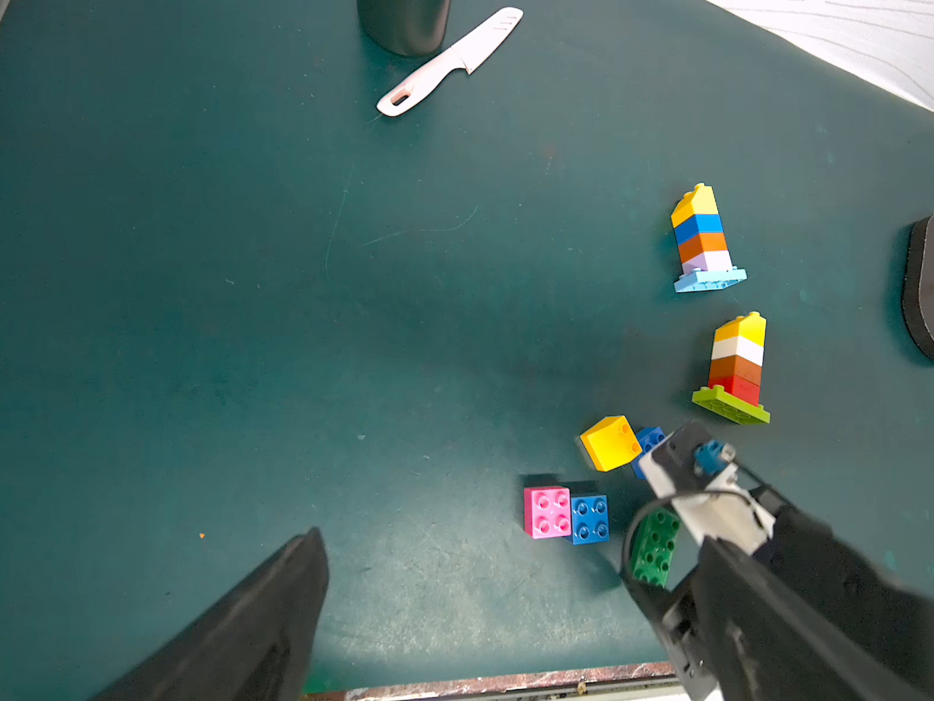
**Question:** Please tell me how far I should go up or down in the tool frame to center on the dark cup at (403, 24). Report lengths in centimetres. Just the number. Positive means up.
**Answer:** 16.1

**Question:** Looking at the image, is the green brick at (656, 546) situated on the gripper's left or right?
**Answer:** right

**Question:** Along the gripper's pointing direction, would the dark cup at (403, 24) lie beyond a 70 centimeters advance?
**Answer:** no

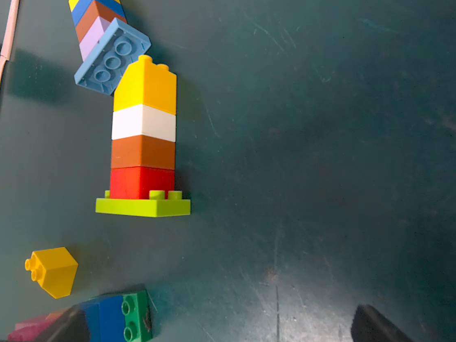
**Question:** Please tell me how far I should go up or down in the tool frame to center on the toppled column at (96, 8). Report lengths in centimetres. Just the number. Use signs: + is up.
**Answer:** 9.8

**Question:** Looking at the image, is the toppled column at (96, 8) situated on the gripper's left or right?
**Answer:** left

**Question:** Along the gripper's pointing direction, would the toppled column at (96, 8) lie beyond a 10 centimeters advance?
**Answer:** yes

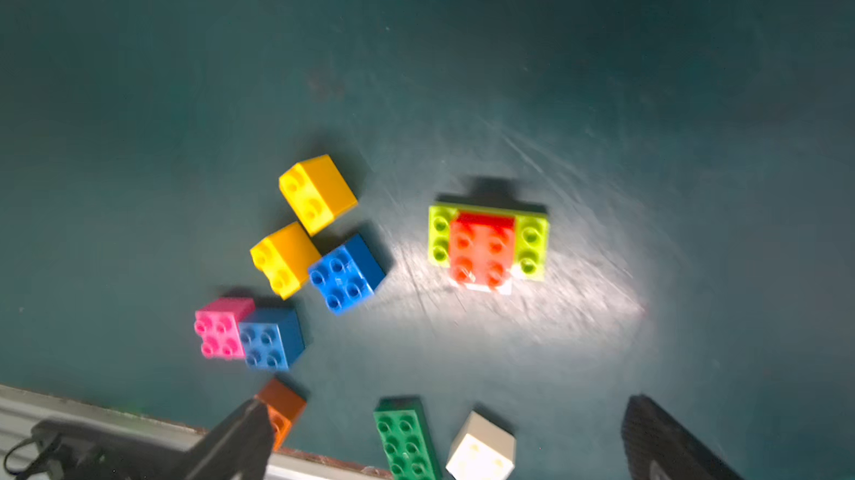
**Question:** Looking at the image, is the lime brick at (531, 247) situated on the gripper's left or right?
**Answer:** right

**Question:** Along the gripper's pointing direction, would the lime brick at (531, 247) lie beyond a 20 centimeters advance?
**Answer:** no

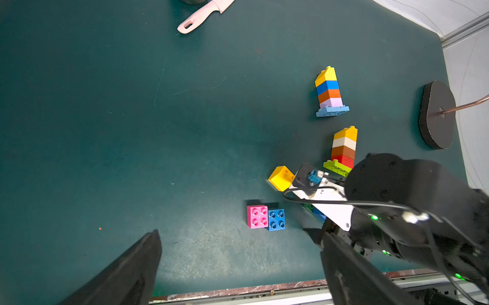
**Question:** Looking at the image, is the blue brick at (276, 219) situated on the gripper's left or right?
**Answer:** right

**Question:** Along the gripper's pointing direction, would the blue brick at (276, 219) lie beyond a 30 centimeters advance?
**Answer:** no

